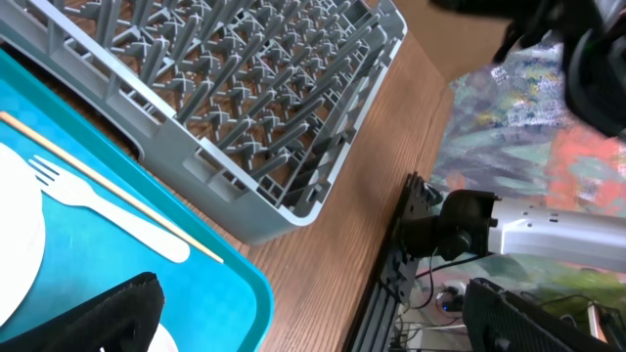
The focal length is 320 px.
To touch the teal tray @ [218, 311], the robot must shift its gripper 10.1cm left, 20.5cm down and 16.8cm forward.
